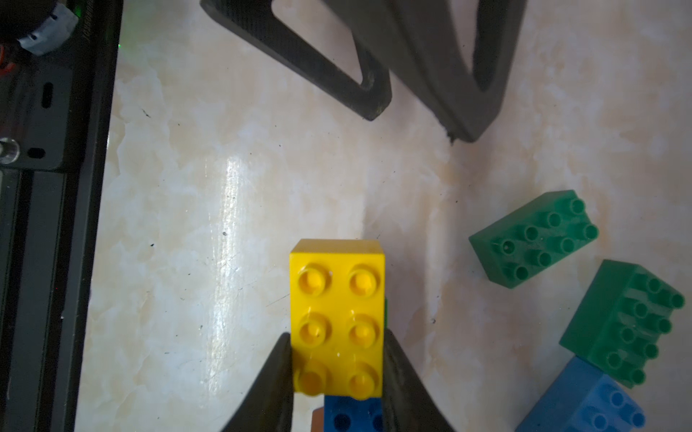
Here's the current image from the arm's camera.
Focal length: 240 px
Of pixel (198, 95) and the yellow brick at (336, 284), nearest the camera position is the yellow brick at (336, 284).
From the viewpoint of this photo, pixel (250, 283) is 0.161 m away.
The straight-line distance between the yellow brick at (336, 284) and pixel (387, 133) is 0.119 m.
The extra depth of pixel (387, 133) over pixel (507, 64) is 0.101 m.
